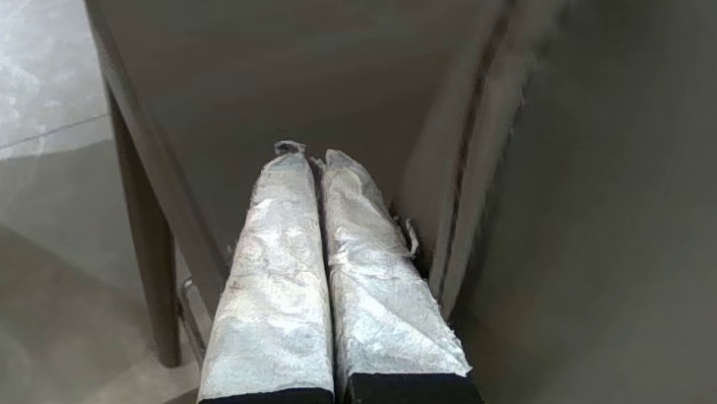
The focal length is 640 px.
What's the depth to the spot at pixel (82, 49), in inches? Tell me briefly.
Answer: Somewhere near 53.7in.
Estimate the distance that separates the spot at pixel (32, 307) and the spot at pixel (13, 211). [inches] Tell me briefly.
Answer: Just about 8.4in.
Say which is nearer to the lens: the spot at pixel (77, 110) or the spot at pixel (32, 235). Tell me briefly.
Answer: Should be the spot at pixel (32, 235).
